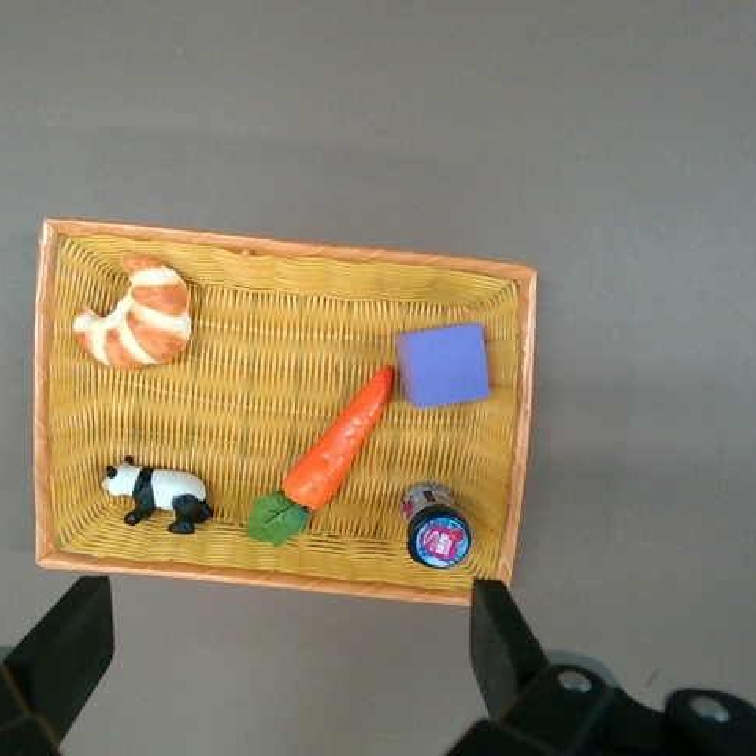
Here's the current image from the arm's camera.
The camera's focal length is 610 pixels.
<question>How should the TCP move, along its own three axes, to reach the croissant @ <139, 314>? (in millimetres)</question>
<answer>Left by 144 mm; up by 90 mm; forward by 338 mm</answer>
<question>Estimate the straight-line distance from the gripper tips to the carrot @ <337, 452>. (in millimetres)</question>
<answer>Approx. 354 mm</answer>
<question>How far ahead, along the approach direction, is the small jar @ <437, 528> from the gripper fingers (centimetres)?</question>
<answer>Approx. 30.3 cm</answer>
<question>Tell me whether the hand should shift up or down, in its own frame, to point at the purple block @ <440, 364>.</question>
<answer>Up</answer>
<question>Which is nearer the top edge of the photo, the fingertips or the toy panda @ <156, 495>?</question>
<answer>The toy panda @ <156, 495></answer>
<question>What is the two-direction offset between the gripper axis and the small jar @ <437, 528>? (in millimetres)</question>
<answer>Right by 93 mm; down by 76 mm</answer>
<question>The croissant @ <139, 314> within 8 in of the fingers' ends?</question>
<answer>No</answer>
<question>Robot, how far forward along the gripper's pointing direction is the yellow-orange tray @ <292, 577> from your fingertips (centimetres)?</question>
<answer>Approx. 32.7 cm</answer>
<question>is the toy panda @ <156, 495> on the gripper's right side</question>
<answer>No</answer>
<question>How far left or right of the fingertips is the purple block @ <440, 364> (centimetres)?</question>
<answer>Right by 9.7 cm</answer>
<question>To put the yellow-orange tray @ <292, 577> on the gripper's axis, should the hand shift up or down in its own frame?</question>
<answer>Down</answer>
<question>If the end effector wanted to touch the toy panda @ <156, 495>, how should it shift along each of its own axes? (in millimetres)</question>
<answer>Left by 139 mm; down by 64 mm; forward by 355 mm</answer>
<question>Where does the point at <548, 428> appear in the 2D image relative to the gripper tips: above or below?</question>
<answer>Above</answer>
